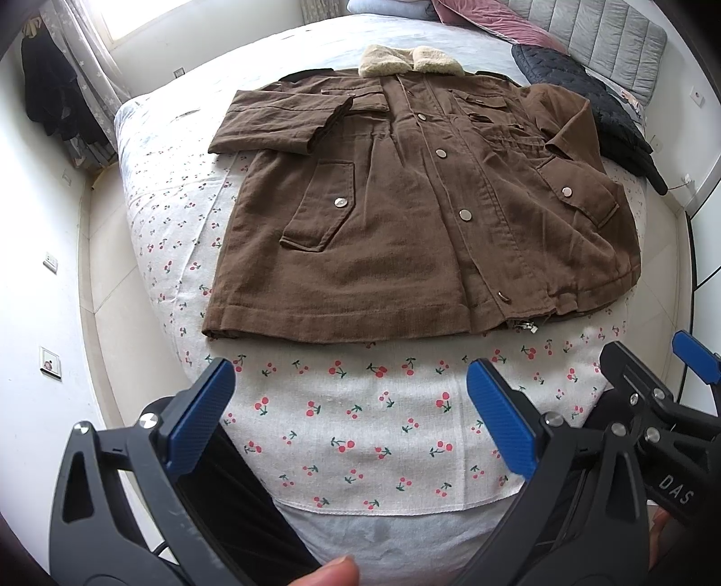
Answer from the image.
How far away from the viewer does the cream fleece collar located at column 410, row 61 sit? Answer in a sentence. -> The range from the camera to the cream fleece collar located at column 410, row 61 is 51.5 centimeters.
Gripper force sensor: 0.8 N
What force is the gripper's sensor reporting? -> It reads 0.8 N
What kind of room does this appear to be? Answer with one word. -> Bedroom
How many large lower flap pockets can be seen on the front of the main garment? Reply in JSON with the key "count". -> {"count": 2}
Check which of the cherry-print cloth located at column 360, row 428 and the large brown jacket located at column 405, row 212 is farther from the camera. Answer in a sentence. -> Looking at the cherry-print cloth located at column 360, row 428 and the large brown jacket located at column 405, row 212, the one further back is the large brown jacket.
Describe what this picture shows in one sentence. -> A brown jacket with a cream fleece collar is spread out on a cherry-print cloth on a bed, with black and blue gripper jaws in the foreground.
Calculate the distance from the cherry-print cloth located at column 360, row 428 to the large brown jacket located at column 405, row 212. Answer in a sentence. -> The 3D distance between the cherry-print cloth located at column 360, row 428 and the large brown jacket located at column 405, row 212 comes to 21.6 centimeters.
